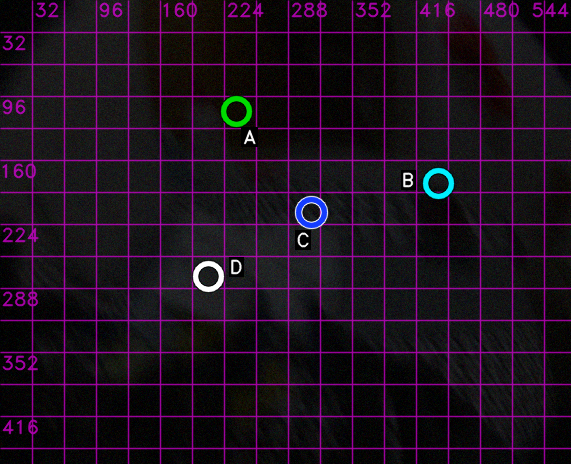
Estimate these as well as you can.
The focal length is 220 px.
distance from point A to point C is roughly 62.1 inches
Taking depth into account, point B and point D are 16.0 inches apart.
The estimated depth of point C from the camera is 10.8 inches.
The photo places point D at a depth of 4.9 inches.
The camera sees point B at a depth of 12.8 inches.
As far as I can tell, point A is 56.6 inches from the camera.
